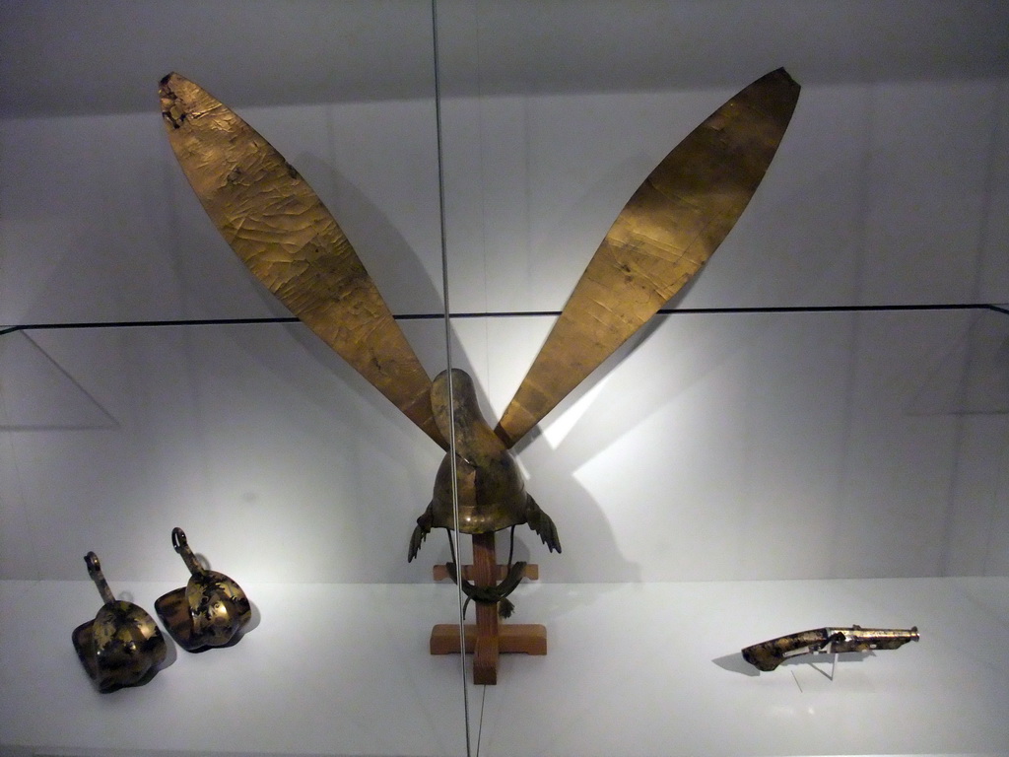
In this picture, how far from the camera is the wooden display stand at (488, 619)?
1.61 meters.
Check: the point at (904, 231) nearer than 2.3 meters to camera? (Y/N)
Y.
How much distance separates the camera from the point at (822, 564)?
1.82 meters.
